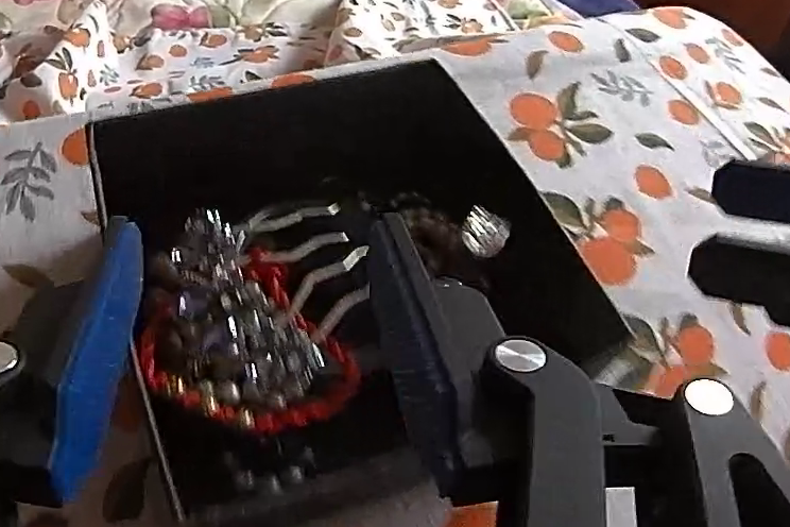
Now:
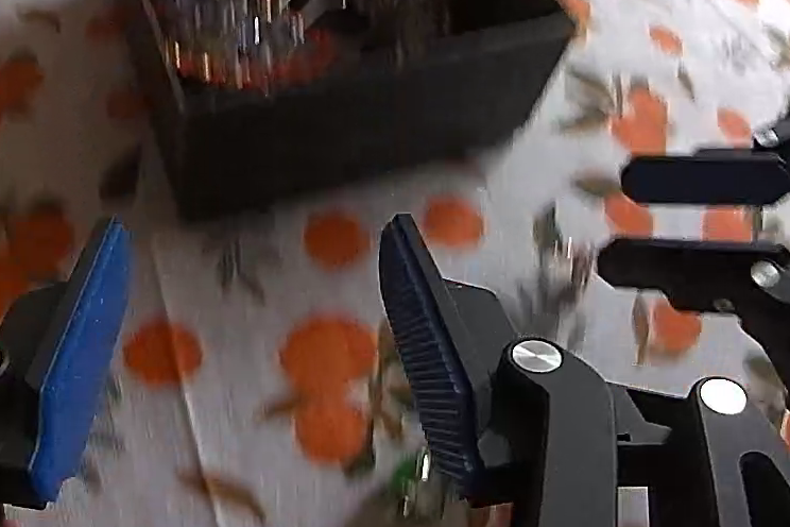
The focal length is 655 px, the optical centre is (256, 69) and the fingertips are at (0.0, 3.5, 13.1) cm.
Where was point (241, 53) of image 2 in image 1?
[250, 397]
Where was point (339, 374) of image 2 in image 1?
out of view
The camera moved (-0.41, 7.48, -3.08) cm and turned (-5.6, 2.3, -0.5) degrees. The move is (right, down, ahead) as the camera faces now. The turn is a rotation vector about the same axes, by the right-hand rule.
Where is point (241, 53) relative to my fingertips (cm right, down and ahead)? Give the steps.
Same point in image 1: (250, 397)
Lens distortion: too large to triangulate
Depth by eye ≈ 20.2 cm
Right of the camera = (x − centre x) × depth ÷ focal length = (241 − 256) × 20.2 ÷ 655 = -0.5 cm
Down from the camera = (y − centre y) × depth ÷ focal length = (53 − 69) × 20.2 ÷ 655 = -0.5 cm
From the fingertips = (right, down, depth) − fingertips = (-0.5, -0.5, 20.2) − (0.0, 3.5, 13.1) = (-0.5, -4.0, 7.1) cm
Would closing now pinch that exact spot? no
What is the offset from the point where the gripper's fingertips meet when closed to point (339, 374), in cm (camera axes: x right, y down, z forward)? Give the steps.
Same point in image 1: out of view, so can't triangulate
Depth by eye ≈ 16.2 cm
Right of the camera ≈ 2.2 cm
Down from the camera ≈ 8.2 cm
From the fingertips = (right, down, depth) − fingertips = (2.2, 8.2, 16.2) − (0.0, 3.5, 13.1) = (2.2, 4.7, 3.1) cm
Would closing now pinch that exact spot? no
